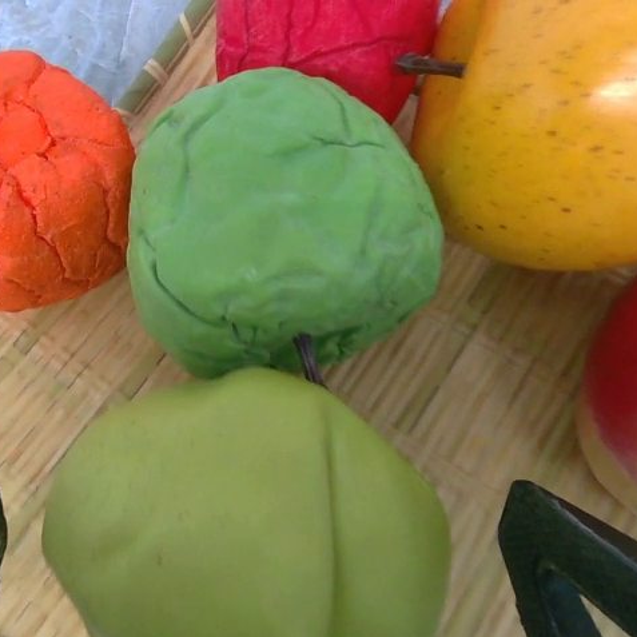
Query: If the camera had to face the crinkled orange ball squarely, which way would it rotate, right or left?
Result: Left
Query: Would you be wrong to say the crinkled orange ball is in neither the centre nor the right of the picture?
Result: No
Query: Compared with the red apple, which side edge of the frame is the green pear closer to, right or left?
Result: Left
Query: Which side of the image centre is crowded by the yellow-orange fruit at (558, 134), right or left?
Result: Right
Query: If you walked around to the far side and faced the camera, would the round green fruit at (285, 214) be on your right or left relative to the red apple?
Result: Right
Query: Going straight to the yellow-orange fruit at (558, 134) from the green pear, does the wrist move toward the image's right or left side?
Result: Right
